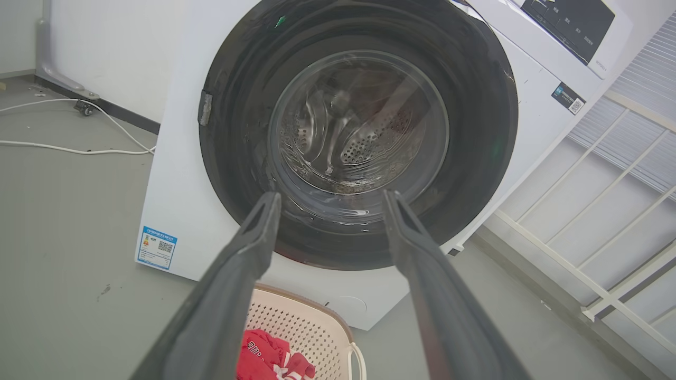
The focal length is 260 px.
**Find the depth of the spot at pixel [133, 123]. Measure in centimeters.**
I'd estimate 98.7 cm.

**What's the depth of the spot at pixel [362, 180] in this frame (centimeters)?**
Depth: 52.8 cm.

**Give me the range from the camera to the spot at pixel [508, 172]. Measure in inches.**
The spot at pixel [508, 172] sits about 18.6 in away.

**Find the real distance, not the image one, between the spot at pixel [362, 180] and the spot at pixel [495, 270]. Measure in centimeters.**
It's about 142.0 cm.

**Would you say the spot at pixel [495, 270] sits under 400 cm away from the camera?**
Yes

